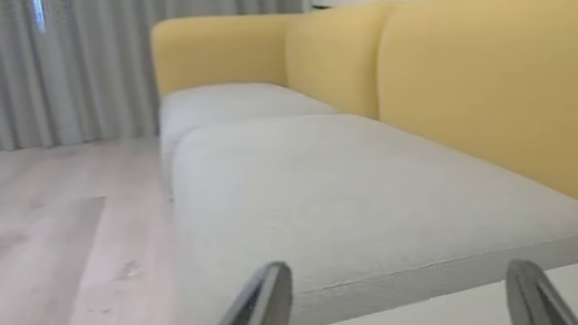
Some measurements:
Tell me how far into the scene the spot at pixel (444, 117) sits, measured from the camera. Round it. Don't use digits.
One hundred twenty-four centimetres
From the camera, how far is the spot at pixel (38, 173)? Round it. Don't use digits.
Two hundred eighty-three centimetres
How much distance lies between the spot at pixel (38, 173) and the spot at pixel (119, 210), point to point? Round it. Don't use digits.
Ninety-four centimetres
distance camera the spot at pixel (165, 305)
Round it. Don't use digits.
One hundred thirty-three centimetres
depth check: the spot at pixel (113, 140) vs the spot at pixel (482, 57), which is farther
The spot at pixel (113, 140)
Looking at this photo, what's the depth of the spot at pixel (120, 114)? Round it. Don't use digits.
Three hundred fifty-seven centimetres
